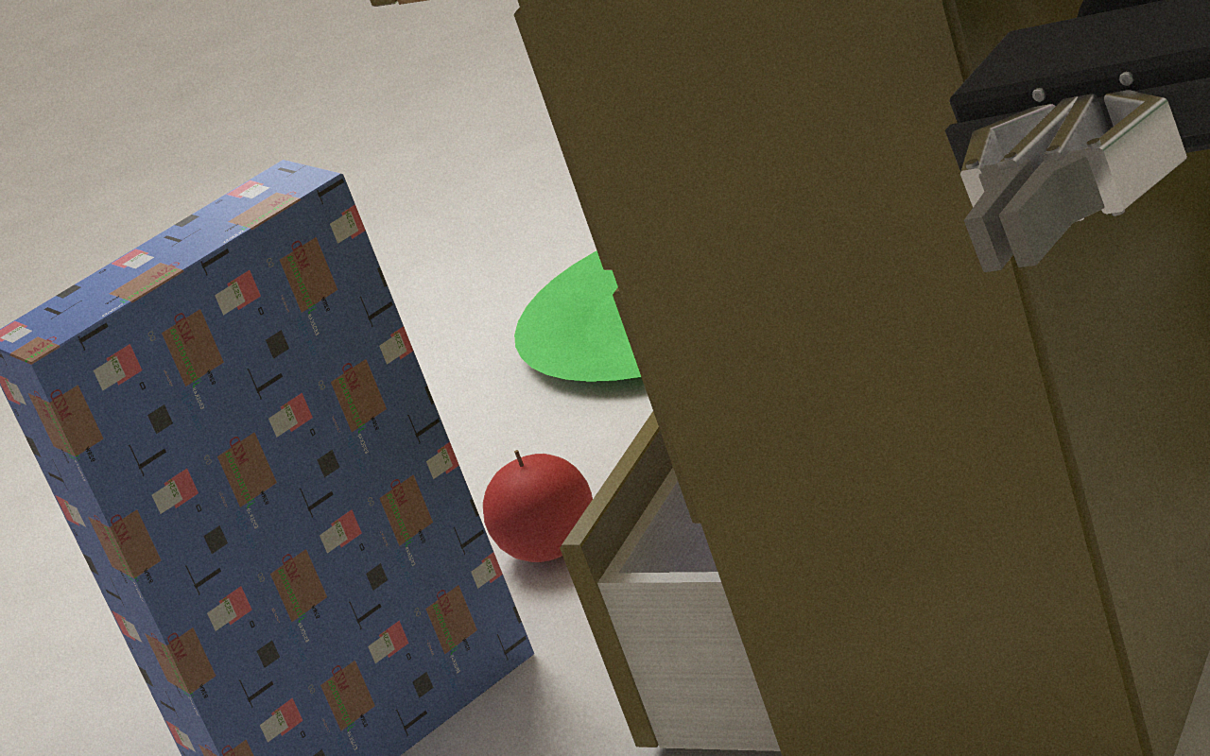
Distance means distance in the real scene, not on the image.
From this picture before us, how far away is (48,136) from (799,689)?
1.448 meters

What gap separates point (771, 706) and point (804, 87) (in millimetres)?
334

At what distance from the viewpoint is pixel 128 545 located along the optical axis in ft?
3.963

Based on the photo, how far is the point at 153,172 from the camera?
2245 millimetres

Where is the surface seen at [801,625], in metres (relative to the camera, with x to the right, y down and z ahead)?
(0.090, 0.113, 1.154)

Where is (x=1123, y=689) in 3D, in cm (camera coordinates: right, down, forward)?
(22.7, 13.6, 109.9)

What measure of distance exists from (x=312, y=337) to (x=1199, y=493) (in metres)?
0.438

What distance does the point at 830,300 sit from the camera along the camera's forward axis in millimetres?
1046

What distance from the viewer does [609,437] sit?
5.137 feet

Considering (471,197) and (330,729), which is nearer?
(330,729)

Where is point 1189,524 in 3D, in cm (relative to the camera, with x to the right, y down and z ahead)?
(27.5, 6.9, 118.3)

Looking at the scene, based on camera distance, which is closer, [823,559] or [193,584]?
[823,559]

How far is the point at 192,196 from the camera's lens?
2163 mm

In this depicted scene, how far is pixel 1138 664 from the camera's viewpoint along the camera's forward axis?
110.6 cm

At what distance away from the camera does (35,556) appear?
5.475ft

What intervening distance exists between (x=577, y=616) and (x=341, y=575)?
166mm

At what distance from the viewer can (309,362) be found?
1252 millimetres

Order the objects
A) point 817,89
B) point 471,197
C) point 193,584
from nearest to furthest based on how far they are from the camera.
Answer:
1. point 817,89
2. point 193,584
3. point 471,197

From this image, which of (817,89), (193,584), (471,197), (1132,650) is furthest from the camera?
(471,197)

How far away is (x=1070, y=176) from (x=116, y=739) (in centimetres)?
79.4

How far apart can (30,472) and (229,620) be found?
0.579m

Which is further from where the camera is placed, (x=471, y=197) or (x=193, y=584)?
(x=471, y=197)

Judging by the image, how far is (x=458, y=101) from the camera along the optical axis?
2.161 m
